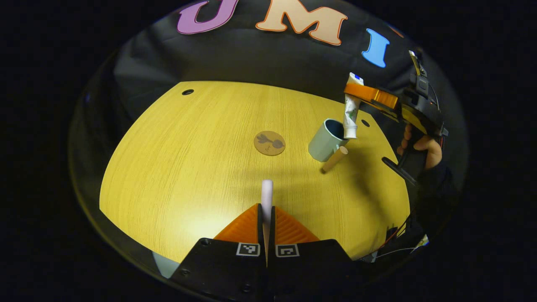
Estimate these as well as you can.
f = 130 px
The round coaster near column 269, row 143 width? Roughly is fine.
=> 3 in
